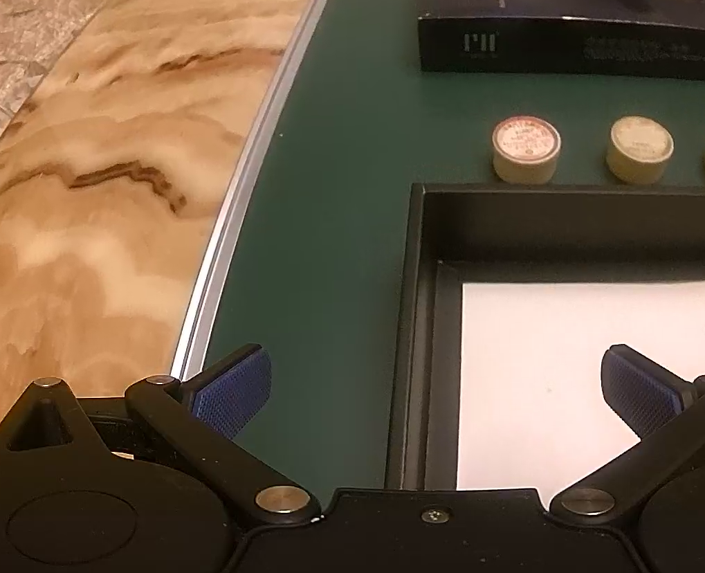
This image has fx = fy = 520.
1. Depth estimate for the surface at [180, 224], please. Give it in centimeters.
The camera is 35.0 centimeters from the surface at [180, 224].
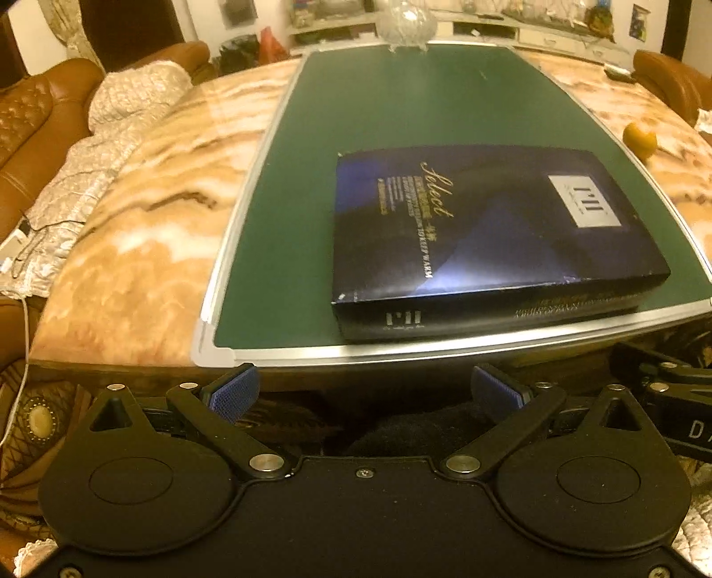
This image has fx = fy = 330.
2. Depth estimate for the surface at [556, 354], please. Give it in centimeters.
The camera is 24.0 centimeters from the surface at [556, 354].
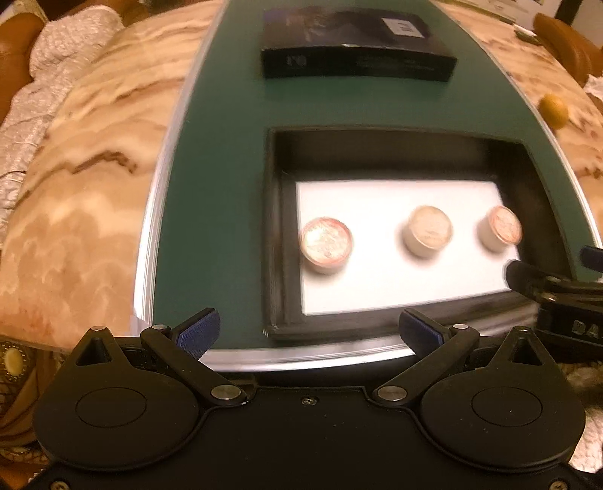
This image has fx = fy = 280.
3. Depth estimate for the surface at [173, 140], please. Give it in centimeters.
The camera is 29.3 centimeters from the surface at [173, 140].
